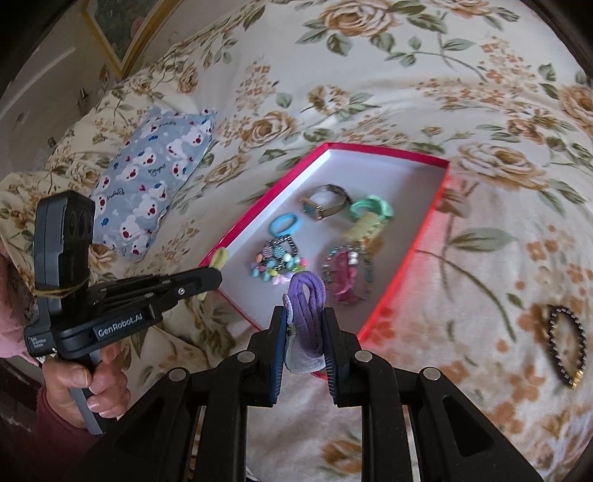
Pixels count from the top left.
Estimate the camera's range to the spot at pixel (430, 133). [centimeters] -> 30.6
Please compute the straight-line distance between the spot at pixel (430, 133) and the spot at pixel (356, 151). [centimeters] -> 14.2
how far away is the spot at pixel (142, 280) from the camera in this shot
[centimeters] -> 16.5
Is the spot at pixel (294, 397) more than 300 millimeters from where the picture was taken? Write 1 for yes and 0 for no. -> 0
